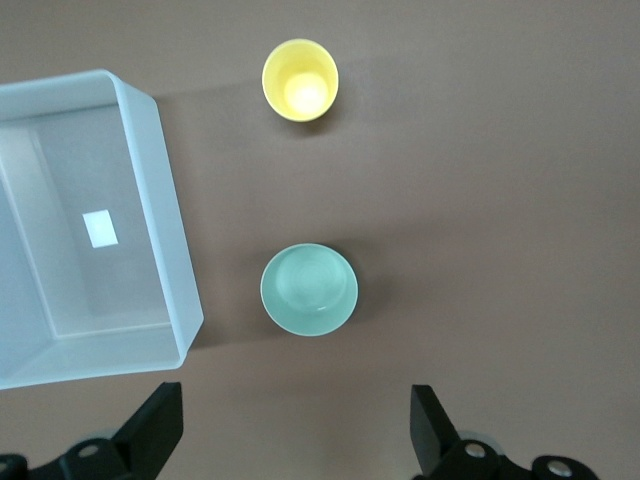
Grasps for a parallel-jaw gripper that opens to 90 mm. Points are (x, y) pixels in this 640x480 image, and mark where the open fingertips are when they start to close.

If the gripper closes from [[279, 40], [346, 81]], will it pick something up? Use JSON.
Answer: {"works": true}

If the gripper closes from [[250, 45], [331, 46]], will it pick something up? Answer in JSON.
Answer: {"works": false, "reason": "slips"}

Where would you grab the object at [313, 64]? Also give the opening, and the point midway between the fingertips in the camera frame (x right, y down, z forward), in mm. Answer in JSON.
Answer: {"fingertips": [[266, 104], [337, 64]], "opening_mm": 90, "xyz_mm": [-24, -180, 435]}

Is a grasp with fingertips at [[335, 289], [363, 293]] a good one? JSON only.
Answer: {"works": true}

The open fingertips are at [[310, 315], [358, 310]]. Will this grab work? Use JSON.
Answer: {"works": false, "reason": "slips"}

